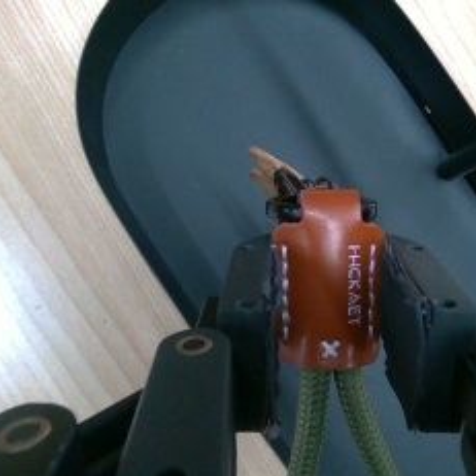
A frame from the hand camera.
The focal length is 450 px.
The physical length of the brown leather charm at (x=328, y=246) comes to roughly 3 centimetres.
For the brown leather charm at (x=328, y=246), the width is 2 centimetres.
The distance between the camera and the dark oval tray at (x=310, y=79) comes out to 22 centimetres.
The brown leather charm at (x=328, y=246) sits 8 centimetres from the camera.
